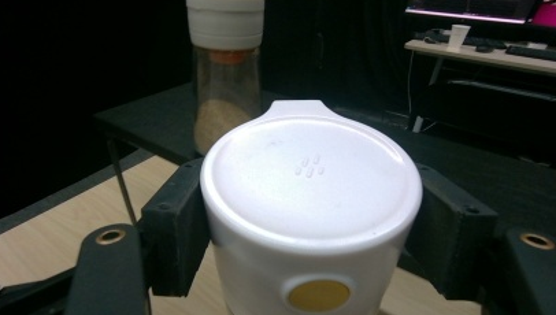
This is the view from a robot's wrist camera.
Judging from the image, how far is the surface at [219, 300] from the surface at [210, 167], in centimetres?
roughly 33.7 centimetres
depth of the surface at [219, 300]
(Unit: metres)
roughly 0.365 metres
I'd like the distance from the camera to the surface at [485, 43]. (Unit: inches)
roughly 67.5 inches
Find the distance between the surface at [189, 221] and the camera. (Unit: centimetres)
roughly 7.5 centimetres
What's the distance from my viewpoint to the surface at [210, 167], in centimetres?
roughly 8.1 centimetres
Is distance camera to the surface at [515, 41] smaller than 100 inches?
yes
